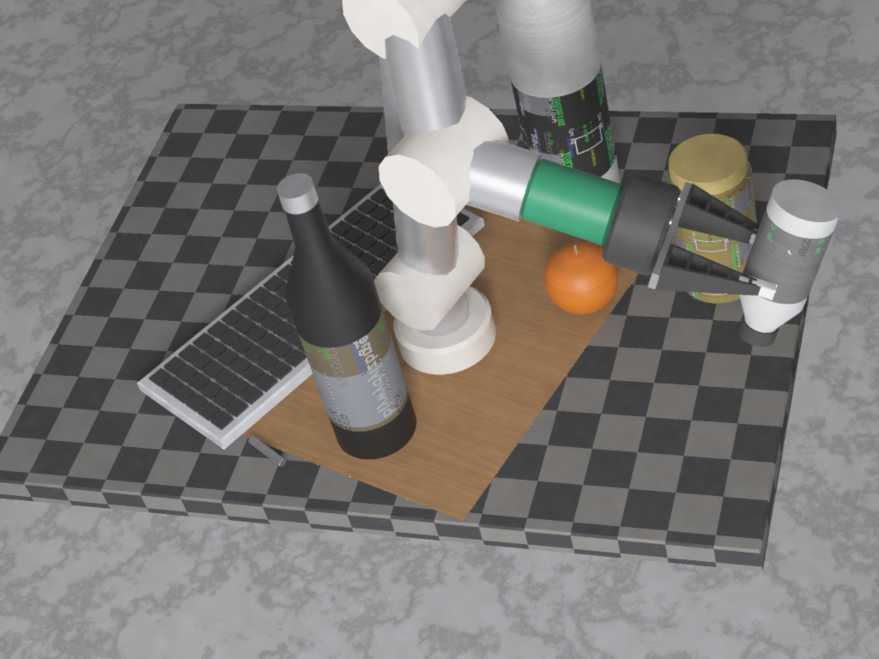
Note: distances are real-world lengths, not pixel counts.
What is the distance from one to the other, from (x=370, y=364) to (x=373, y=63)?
1790 mm

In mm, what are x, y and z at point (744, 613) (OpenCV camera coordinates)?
(391, 364, 2297)

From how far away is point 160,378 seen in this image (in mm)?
1730

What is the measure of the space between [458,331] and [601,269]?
14.4 cm

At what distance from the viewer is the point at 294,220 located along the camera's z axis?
1.452 m

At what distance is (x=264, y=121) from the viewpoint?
2.008 m

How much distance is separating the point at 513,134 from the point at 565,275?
0.963ft

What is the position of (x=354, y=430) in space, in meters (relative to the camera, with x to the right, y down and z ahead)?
(-0.075, 0.090, 1.601)

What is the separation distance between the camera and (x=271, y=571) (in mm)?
2495

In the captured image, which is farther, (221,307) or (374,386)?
(221,307)

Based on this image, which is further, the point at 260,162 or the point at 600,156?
the point at 260,162

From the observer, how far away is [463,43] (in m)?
3.252

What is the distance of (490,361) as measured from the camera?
1684 millimetres

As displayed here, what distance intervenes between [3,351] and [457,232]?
147.8 cm

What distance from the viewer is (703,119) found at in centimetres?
186.5

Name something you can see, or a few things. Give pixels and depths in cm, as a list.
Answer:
- bottle [787, 256]: 132.4 cm

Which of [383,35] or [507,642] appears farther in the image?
[507,642]

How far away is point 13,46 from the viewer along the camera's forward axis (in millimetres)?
3530
